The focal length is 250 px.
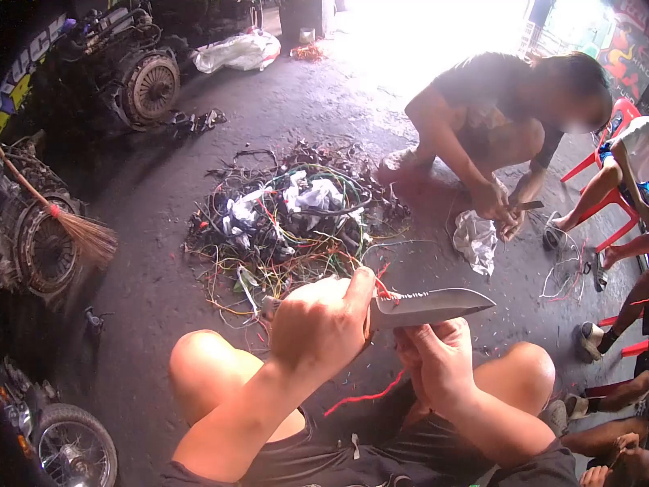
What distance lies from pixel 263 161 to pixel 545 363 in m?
1.151

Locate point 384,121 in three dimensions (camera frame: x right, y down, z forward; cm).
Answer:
(29.8, -63.0, 114.2)

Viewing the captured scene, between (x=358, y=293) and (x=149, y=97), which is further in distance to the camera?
(x=149, y=97)

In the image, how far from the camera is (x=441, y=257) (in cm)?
82.8

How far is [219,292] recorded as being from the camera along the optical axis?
2.665ft

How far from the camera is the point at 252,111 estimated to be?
1228 millimetres

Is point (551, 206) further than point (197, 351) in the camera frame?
Yes

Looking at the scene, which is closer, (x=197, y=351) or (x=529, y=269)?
(x=197, y=351)

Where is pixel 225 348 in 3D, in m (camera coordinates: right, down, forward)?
(-0.146, 0.148, 0.316)

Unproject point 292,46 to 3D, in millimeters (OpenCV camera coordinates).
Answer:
(-305, -1638, 1576)

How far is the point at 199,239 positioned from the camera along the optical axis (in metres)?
0.897

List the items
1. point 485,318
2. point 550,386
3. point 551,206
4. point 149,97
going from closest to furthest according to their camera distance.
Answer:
point 550,386 → point 485,318 → point 551,206 → point 149,97

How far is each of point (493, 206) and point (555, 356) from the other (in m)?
0.832

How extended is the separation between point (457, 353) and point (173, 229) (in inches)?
42.26

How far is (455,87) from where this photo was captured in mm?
510

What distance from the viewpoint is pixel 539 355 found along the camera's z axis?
244 millimetres

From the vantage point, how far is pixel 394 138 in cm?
109.1

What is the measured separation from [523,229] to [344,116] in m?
1.032

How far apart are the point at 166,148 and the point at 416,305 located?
1.464 m

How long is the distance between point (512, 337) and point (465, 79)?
885 mm

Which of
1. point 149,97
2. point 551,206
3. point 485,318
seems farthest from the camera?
point 149,97

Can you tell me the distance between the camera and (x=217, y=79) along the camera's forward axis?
61.18 inches

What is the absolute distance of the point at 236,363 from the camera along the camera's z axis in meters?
0.302
